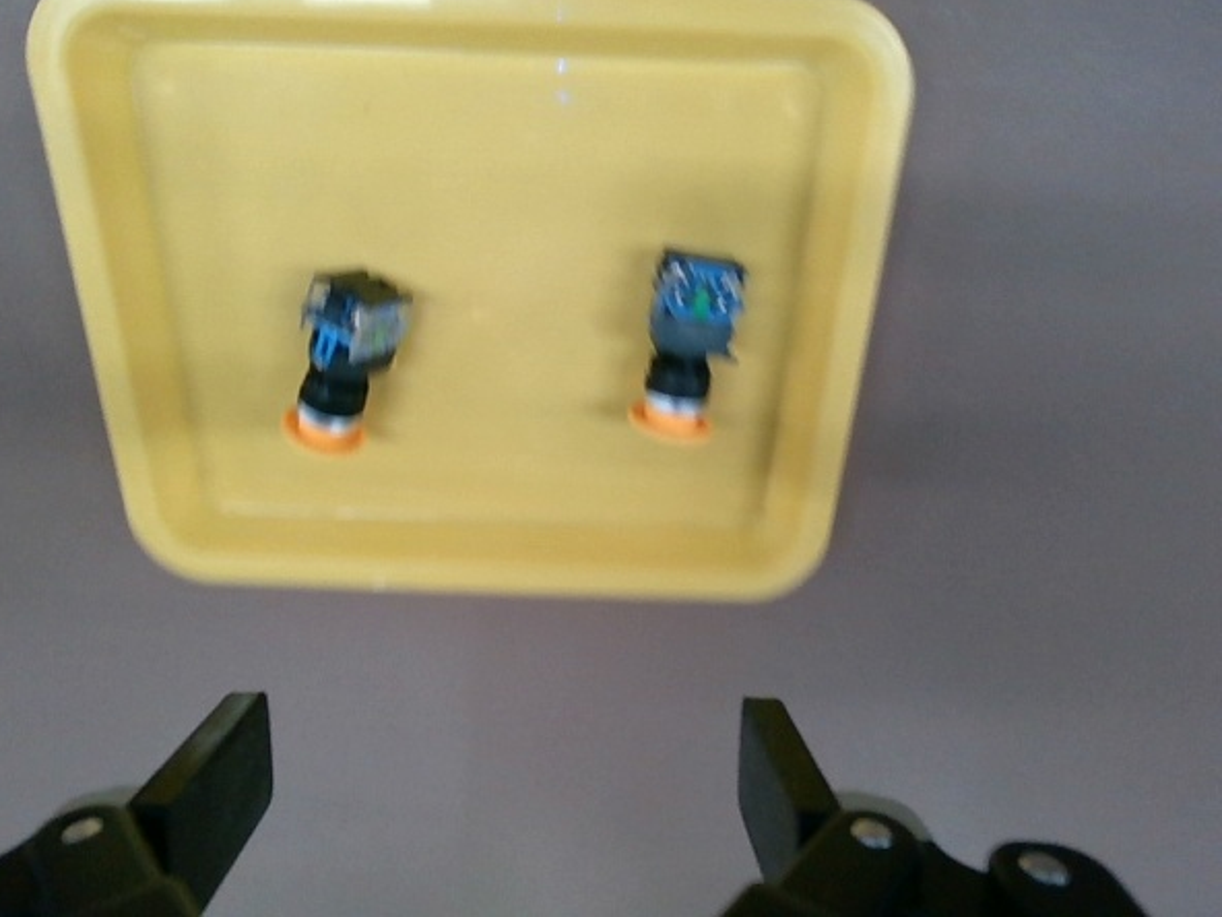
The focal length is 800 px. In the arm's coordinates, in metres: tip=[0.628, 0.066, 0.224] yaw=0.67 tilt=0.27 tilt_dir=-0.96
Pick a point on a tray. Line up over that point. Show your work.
Tray: at (500, 174)
Spot straight below the gripper: (546, 368)
Error right in the image ≈ -0.018 m
Error up in the image ≈ 0.088 m
Image right, in the arm's axes = (cos(yaw), sin(yaw)) = (cos(0.67), sin(0.67)) = (0.784, 0.621)
Image up, in the arm's axes = (-sin(yaw), cos(yaw)) = (-0.621, 0.784)
Move = error right * image right + error up * image up = -0.018 * (0.784, 0.621) + 0.088 * (-0.621, 0.784) = (-0.069, 0.058) m
Goal = tip + move = (0.628, 0.066) + (-0.069, 0.058) = (0.559, 0.124) m
Distance to move = sqrt((-0.069)^2 + 0.058^2) = 0.090 m
Lined up before the move (within 0.02 m)? 0.090 >= 0.02, so no
